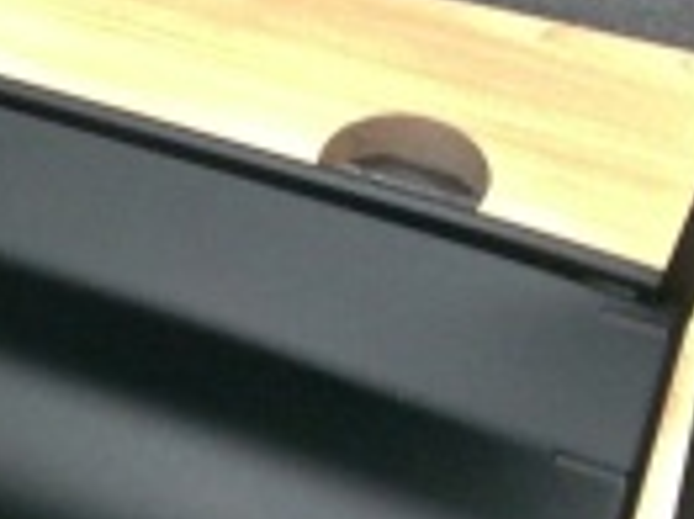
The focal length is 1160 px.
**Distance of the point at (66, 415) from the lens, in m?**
Approximately 0.261 m.

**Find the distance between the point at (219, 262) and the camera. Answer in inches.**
It's about 11.5 in away.

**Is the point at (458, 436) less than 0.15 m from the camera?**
Nope

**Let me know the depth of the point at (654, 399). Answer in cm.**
28.1 cm or so.

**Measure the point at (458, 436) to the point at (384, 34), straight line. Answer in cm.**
About 15.4 cm, straight-line.

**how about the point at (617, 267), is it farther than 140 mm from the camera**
Yep

